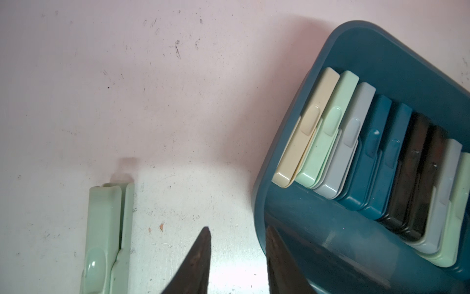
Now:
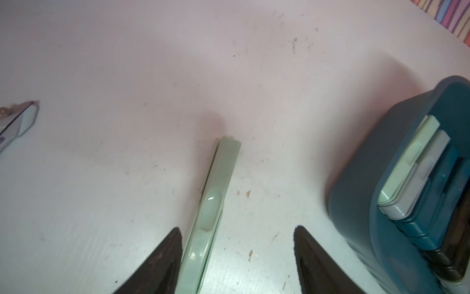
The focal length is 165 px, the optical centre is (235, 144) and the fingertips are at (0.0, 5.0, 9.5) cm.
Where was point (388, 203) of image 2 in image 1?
[317, 185]
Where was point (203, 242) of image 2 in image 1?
out of view
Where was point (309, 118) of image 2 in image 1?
[214, 121]
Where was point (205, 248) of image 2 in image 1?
out of view
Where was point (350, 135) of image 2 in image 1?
[268, 121]
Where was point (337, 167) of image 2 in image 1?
[260, 162]
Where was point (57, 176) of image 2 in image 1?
out of view
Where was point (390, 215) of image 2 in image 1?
[325, 196]
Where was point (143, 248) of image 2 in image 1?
out of view
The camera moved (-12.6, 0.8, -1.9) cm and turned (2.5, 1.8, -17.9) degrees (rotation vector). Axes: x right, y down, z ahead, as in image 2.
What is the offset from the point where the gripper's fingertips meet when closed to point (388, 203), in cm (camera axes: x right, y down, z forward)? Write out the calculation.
Same point in image 1: (317, 185)
Lens distortion: small
Without the rotation = (317, 185) rotated by (-2.5, -1.8, 17.9) degrees = (294, 215)
Parallax in x = 294 - 388 = -94 px
Pixels from centre = 294 - 235 = 59 px
Depth = (focal length * move right - pixels from centre * move ahead) / parallax = (165 * (-12.6) - 59 * (-1.9)) / (-94) = (-2079 - (-112.1)) / (-94) = -1966.9 / (-94) = 20.9 cm
Right of the camera: about 19.6 cm
Down from the camera: about 7.1 cm
Offset = (right, down, depth) - fingertips = (19.6, 7.1, 20.9) - (0.0, 5.0, 9.5) = (19.6, 2.1, 11.4) cm
Between the fingers? no
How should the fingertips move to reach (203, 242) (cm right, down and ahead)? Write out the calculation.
Same point in image 1: out of view, so can't triangulate
Depth by eye: about 14.6 cm
Right of the camera: about -2.9 cm
Down from the camera: about 8.1 cm
Offset = (right, down, depth) - fingertips = (-2.9, 8.1, 14.6) - (0.0, 5.0, 9.5) = (-2.9, 3.1, 5.1) cm
Between the fingers? no
